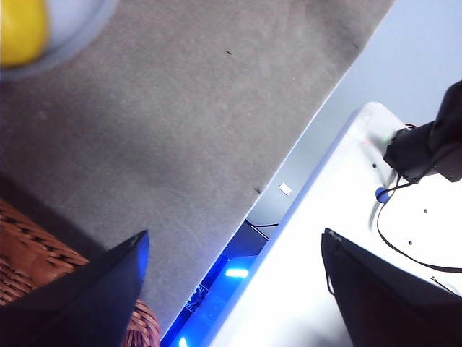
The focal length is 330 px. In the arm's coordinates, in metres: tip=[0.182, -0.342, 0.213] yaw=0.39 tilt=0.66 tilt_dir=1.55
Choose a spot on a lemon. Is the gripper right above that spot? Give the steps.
Lemon: at (24, 18)
Going straight down, the gripper lands at: (175, 249)
Error right in the picture ≈ -0.122 m
Error up in the picture ≈ 0.153 m
Picture right, in the arm's axes = (cos(yaw), sin(yaw)) = (cos(0.39), sin(0.39)) = (0.925, 0.380)
Picture up, in the arm's axes = (-sin(yaw), cos(yaw)) = (-0.380, 0.925)
Move = error right · picture right + error up · picture up = -0.122 · (0.925, 0.380) + 0.153 · (-0.380, 0.925) = (-0.171, 0.095) m
New position = tip + move = (0.182, -0.342) + (-0.171, 0.095) = (0.011, -0.247) m
Length of the move = √((-0.171)² + 0.095²) = 0.196 m
Lined up (within 0.02 m)? 0.196 ≥ 0.02, so no
